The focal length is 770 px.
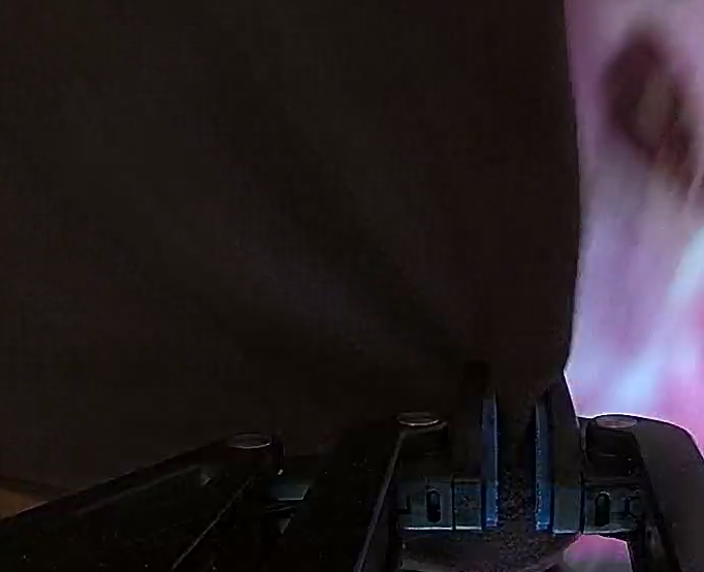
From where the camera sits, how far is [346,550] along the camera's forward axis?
0.230ft

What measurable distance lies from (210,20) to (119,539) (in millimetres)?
199

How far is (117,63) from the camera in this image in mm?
253

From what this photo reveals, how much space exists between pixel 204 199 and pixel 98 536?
6.65 inches

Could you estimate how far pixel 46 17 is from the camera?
27.5cm

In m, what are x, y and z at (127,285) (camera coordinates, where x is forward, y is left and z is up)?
(0.245, 0.074, -0.001)

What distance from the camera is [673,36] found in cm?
21.9

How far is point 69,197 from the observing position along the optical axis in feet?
0.86

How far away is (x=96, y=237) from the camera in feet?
0.83

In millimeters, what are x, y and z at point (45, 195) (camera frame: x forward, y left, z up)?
(267, 114, 30)

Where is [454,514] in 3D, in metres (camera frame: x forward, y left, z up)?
(0.096, -0.012, -0.030)

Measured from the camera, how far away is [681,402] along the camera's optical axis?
0.22 m

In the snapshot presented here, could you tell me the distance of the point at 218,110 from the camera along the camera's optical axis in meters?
0.23

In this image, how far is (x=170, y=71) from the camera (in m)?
0.24
